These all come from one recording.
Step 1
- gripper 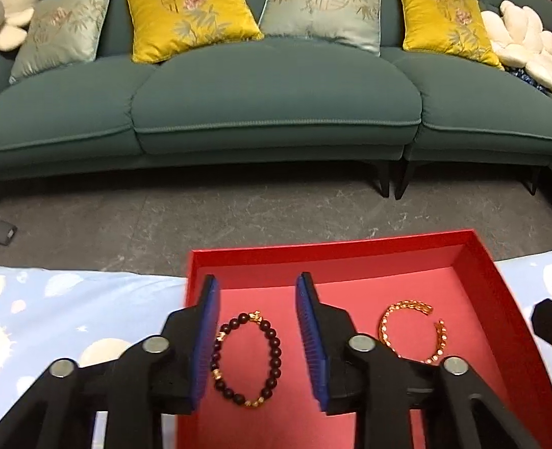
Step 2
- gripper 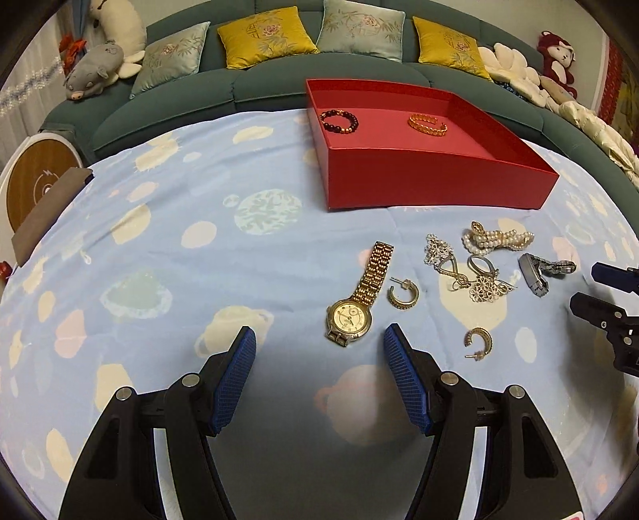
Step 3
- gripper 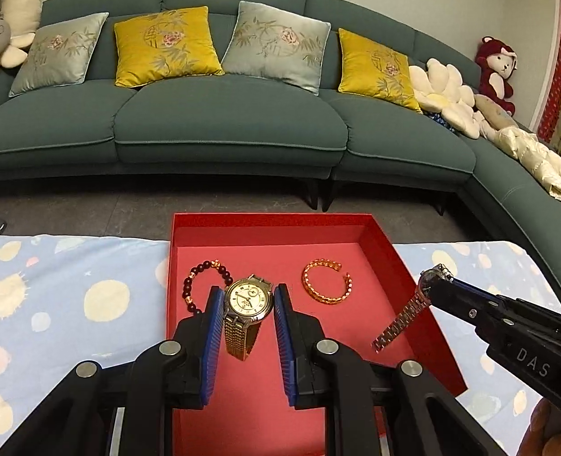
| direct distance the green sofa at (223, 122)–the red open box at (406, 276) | 63 centimetres |
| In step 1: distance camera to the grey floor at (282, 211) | 91 centimetres |
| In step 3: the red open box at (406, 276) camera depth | 28 centimetres |
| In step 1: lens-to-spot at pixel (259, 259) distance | 23 centimetres |
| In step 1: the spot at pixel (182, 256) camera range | 78 centimetres |
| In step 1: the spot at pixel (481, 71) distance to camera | 78 centimetres |
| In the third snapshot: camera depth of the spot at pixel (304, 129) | 79 centimetres |
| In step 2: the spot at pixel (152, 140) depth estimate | 28 centimetres |
